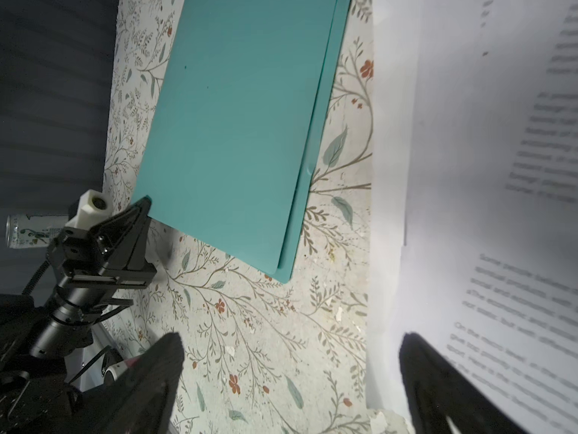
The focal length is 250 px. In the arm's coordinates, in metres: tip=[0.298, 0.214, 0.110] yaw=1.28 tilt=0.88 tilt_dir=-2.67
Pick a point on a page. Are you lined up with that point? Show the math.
Page: pixel (532, 290)
Spot straight below the gripper: (381, 298)
Offset right in the picture ~ 0.074 m
Offset up in the picture ~ 0.013 m
Picture right, in the arm's axes = (cos(yaw), sin(yaw)) = (cos(1.28), sin(1.28)) = (0.287, 0.958)
Picture up, in the arm's axes = (-sin(yaw), cos(yaw)) = (-0.958, 0.287)
Move = offset right * picture right + offset up * picture up = 0.074 * (0.287, 0.958) + 0.013 * (-0.958, 0.287) = (0.009, 0.075) m
New position = tip + move = (0.298, 0.214) + (0.009, 0.075) = (0.307, 0.289) m
Length of the move = sqrt(0.009**2 + 0.075**2) = 0.076 m
Lined up (within 0.02 m)? 0.076 >= 0.02, so no
